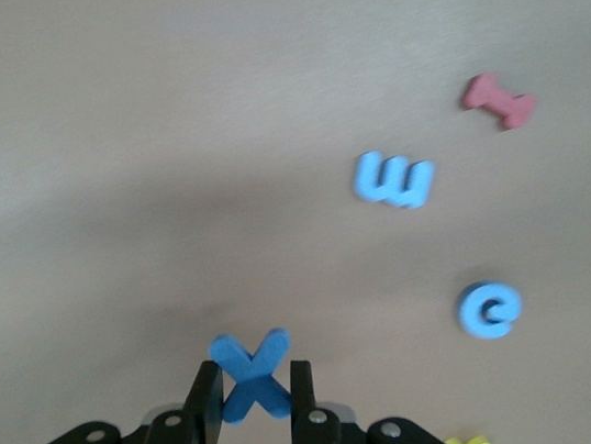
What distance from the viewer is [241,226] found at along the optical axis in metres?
0.23

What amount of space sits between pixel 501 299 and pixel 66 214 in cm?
23.9

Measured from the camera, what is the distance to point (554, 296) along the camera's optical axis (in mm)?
242

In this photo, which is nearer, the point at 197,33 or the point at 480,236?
the point at 197,33

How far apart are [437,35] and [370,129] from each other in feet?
0.18

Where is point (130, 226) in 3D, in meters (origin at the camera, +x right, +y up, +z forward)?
(-0.089, -0.003, 0.225)

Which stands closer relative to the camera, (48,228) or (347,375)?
(48,228)

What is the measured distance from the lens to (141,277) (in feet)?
0.76

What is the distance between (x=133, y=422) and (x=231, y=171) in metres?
0.16

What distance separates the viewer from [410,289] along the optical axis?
0.24 metres

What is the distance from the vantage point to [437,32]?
0.695 feet

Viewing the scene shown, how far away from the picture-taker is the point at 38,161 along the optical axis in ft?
0.71

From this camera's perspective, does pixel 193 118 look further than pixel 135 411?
No

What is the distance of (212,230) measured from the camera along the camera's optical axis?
227 mm

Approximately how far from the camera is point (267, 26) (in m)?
0.21

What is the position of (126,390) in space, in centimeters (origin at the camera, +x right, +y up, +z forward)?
(-9.9, -9.9, 24.4)

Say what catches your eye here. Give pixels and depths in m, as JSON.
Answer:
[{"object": "dark red letter", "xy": [498, 100], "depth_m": 0.213}]

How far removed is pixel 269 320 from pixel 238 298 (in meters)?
0.02
